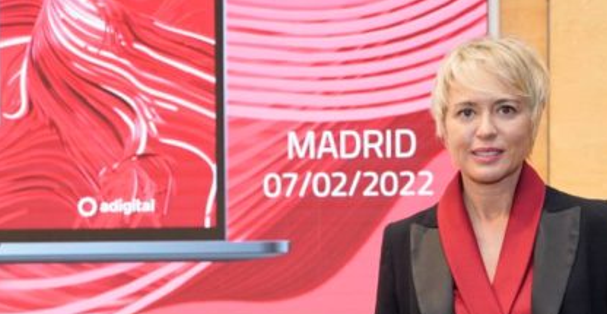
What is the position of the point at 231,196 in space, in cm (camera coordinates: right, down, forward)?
(-26, 14, 448)

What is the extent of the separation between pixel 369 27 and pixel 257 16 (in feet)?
1.33

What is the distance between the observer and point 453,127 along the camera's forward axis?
1.59 metres

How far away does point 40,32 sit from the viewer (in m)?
4.42

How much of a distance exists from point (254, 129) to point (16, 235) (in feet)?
3.15

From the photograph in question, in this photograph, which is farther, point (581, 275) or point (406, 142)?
point (406, 142)

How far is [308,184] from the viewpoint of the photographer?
4484mm

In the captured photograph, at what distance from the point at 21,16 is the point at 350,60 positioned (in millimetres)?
1209

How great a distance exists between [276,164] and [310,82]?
12.5 inches

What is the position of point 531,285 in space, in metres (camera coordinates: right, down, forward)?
(0.28, 0.16, 1.54)

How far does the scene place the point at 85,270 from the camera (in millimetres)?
4461

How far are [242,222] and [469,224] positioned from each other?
292cm

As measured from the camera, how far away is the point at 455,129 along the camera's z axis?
1.59 metres

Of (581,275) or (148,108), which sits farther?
(148,108)

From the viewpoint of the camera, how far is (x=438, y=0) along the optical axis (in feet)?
14.7

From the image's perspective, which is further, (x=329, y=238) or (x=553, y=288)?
(x=329, y=238)

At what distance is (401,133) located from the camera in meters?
4.48

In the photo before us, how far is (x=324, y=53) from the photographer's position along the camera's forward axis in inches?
176

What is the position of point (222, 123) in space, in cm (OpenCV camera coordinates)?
(-29, -12, 436)

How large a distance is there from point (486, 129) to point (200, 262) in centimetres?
299

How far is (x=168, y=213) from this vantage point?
442cm
